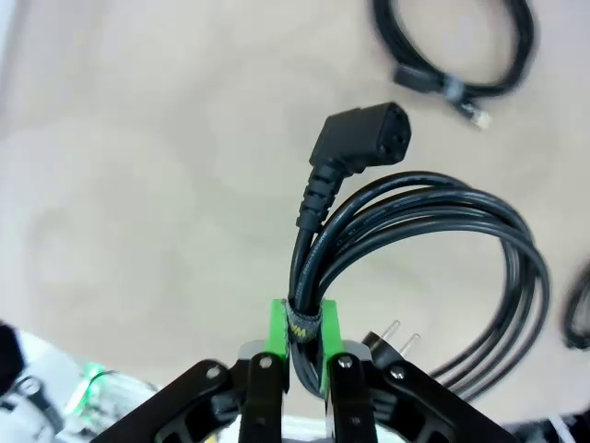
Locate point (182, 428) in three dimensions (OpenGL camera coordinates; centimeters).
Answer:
(-3.5, -5.9, -8.3)

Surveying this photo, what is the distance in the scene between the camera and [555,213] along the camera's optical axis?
260mm

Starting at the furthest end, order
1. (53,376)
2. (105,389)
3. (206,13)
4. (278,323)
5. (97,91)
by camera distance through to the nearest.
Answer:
1. (105,389)
2. (53,376)
3. (97,91)
4. (206,13)
5. (278,323)

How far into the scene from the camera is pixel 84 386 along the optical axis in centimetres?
50.8

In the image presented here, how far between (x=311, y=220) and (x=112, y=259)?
254 millimetres

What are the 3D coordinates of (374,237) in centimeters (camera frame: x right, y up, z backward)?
(3.1, -0.2, -13.1)

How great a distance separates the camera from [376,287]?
11.52 inches

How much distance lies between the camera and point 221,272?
0.964 feet

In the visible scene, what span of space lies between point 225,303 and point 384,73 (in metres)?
0.244

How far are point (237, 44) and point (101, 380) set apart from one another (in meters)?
0.648

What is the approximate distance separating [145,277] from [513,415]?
528 mm

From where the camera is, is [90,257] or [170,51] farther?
[90,257]

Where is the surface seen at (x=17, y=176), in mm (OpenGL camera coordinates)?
(-307, 61, -267)

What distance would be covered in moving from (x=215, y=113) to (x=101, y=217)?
0.149m

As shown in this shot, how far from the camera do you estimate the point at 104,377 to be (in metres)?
0.546

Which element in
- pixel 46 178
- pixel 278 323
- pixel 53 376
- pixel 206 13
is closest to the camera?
pixel 278 323

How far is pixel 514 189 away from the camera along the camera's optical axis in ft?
0.837

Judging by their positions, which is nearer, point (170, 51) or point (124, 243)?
point (170, 51)

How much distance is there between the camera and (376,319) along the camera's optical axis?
0.305m

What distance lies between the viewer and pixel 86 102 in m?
0.242

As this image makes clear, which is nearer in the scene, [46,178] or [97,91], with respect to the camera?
[97,91]

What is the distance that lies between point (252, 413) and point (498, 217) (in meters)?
0.130

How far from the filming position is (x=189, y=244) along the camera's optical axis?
0.936 ft
